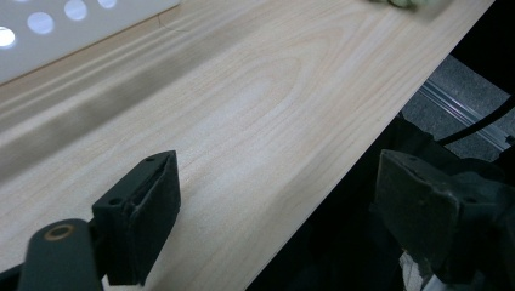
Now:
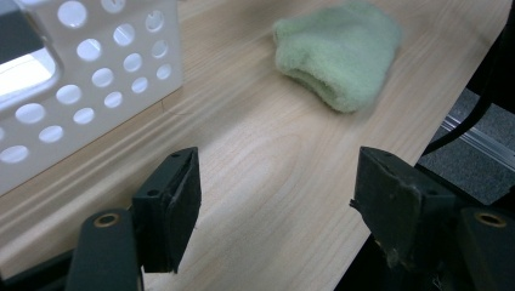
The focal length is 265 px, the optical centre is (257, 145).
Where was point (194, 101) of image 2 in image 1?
[193, 19]
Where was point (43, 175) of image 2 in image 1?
[34, 74]
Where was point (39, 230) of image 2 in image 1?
[31, 123]
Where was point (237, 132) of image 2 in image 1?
[236, 51]
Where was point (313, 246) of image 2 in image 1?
[308, 158]
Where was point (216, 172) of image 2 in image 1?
[213, 85]
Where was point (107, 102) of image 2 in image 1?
out of view
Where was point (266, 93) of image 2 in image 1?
[267, 19]
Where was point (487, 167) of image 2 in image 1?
[479, 148]
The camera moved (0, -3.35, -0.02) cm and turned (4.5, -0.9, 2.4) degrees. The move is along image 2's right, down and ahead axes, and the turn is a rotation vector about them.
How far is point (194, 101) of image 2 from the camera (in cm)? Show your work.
Same point in image 1: (193, 19)
Lens distortion: small
Corrected for the turn = (193, 19) rotated by (-4.5, 0.9, -2.4) degrees = (195, 47)
Disparity in y = 47 - 101 = -54 px
Pixels from centre = 47 - 145 = -98 px
Depth = (focal length * move down - pixels from centre * move ahead) / disparity = (265 * (-3.35) - (-98) * (-0.02)) / (-54) = (-887.75 - 1.96) / (-54) = -889.71 / (-54) = 16.5 cm
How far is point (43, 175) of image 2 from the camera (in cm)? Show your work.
Same point in image 1: (34, 74)
Lens distortion: small
Corrected for the turn = (34, 74) rotated by (-4.5, 0.9, -2.4) degrees = (42, 106)
Disparity in y = 106 - 175 = -69 px
Pixels from centre = 106 - 145 = -39 px
Depth = (focal length * move down - pixels from centre * move ahead) / disparity = (265 * (-3.35) - (-39) * (-0.02)) / (-69) = (-887.75 - 0.78) / (-69) = -888.53 / (-69) = 12.9 cm
